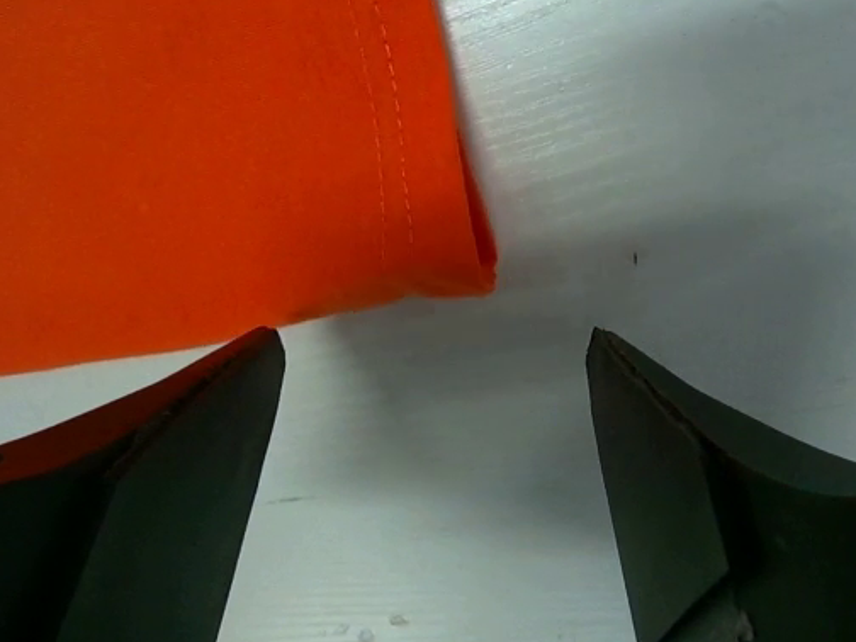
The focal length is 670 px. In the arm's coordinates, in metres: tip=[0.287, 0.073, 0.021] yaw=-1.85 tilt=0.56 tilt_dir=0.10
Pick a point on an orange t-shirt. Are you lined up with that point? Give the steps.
Orange t-shirt: at (175, 94)
Spot straight below the gripper: (447, 325)
Gap right in the image ≈ -0.064 m
Gap up in the image ≈ 0.052 m
Image right, in the arm's axes = (cos(yaw), sin(yaw)) = (cos(-1.85), sin(-1.85)) = (-0.276, -0.961)
Image up, in the arm's axes = (-sin(yaw), cos(yaw)) = (0.961, -0.276)
Move = gap right · image right + gap up · image up = -0.064 · (-0.276, -0.961) + 0.052 · (0.961, -0.276) = (0.068, 0.047) m
New position = tip + move = (0.287, 0.073) + (0.068, 0.047) = (0.355, 0.120) m
Length of the move = √(0.068² + 0.047²) = 0.083 m
Lined up (within 0.02 m)? 0.083 ≥ 0.02, so no
